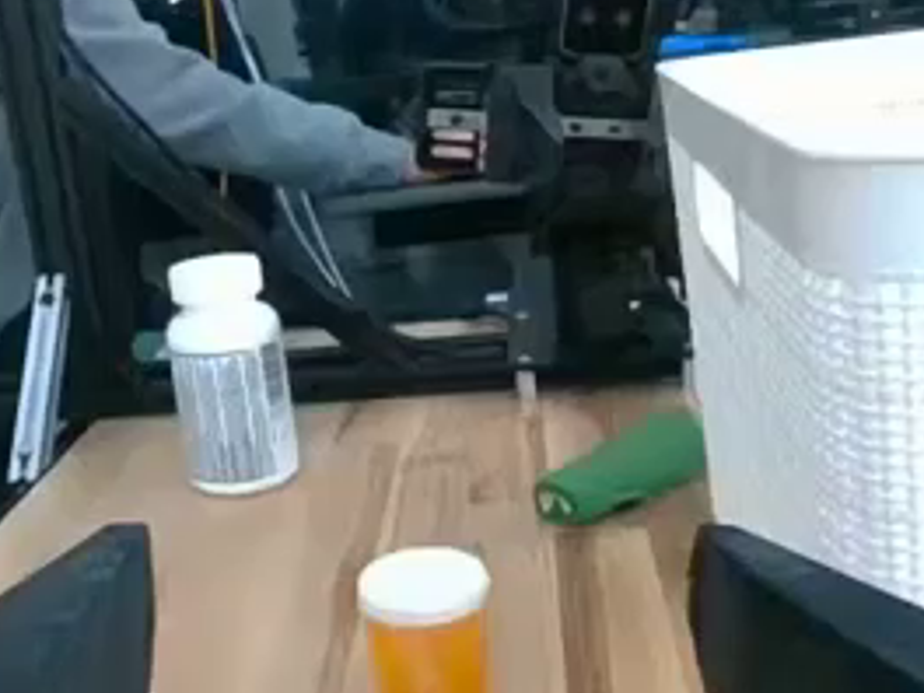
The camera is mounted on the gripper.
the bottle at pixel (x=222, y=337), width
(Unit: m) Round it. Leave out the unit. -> 0.06
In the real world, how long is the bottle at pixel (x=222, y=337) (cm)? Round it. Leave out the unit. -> 14
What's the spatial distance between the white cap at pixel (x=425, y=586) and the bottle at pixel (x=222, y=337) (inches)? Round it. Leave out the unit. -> 11
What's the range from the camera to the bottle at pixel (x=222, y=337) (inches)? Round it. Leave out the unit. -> 24
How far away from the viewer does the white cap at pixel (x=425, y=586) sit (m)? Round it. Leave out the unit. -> 0.38
